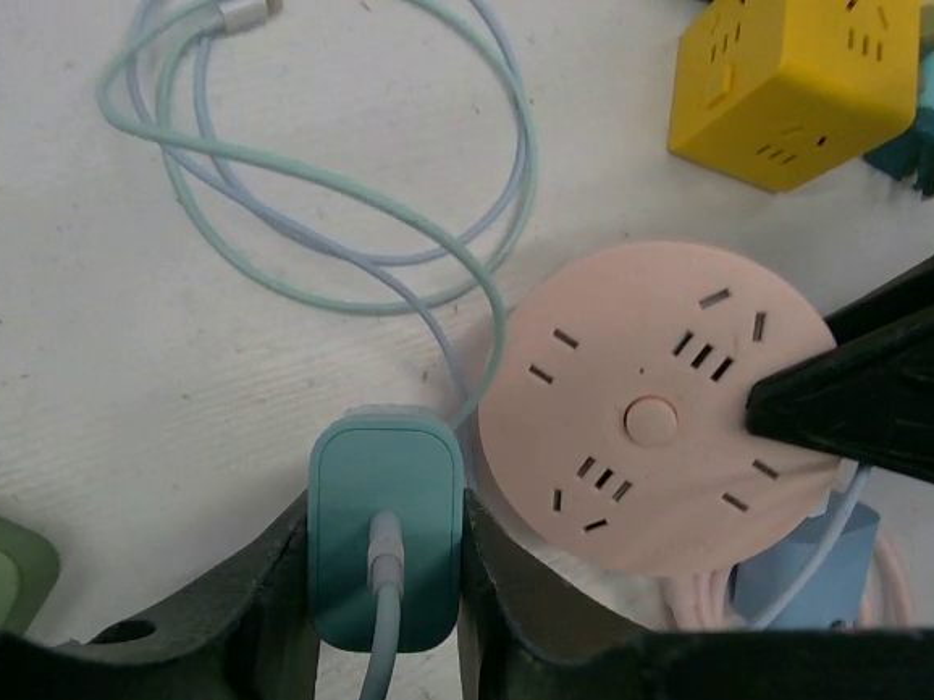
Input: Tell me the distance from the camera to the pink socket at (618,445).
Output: 7.1 inches from the camera.
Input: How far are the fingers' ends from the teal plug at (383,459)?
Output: 1.5 inches in a straight line.
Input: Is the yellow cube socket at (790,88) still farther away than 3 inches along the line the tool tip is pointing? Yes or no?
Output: Yes.
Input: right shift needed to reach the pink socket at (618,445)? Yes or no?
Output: Yes.
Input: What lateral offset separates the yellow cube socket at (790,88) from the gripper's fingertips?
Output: Roughly 5.1 inches to the right.
